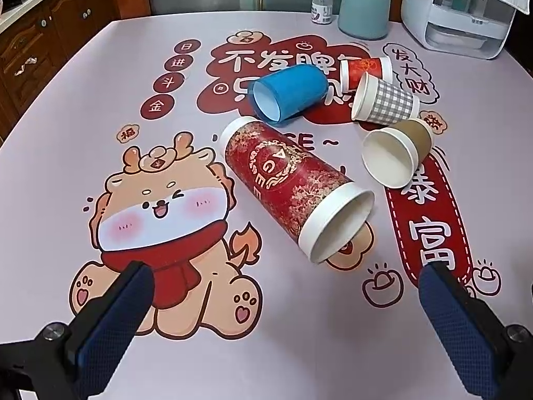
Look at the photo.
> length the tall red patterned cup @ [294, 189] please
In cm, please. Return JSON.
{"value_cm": 17.8}
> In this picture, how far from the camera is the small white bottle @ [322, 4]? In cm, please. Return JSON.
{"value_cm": 65.7}
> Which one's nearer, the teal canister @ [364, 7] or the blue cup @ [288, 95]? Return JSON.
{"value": "blue cup"}
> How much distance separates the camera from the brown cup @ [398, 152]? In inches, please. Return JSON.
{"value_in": 14.1}
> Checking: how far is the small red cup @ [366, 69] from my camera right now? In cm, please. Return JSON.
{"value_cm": 46.0}
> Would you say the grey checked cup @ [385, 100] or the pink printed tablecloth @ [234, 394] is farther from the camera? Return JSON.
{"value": "grey checked cup"}
